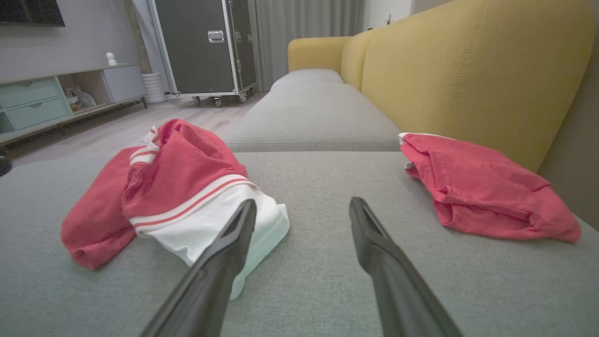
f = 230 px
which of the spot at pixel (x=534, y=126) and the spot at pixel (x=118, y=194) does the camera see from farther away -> the spot at pixel (x=534, y=126)
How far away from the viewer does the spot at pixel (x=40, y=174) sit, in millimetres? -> 395 mm
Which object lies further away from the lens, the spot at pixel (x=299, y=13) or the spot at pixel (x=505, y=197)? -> the spot at pixel (x=299, y=13)
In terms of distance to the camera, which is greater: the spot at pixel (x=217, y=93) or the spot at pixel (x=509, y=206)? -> the spot at pixel (x=217, y=93)
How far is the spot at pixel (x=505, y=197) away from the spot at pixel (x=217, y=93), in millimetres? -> 2739 mm
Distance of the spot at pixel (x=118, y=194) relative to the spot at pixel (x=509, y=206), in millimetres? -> 405 mm
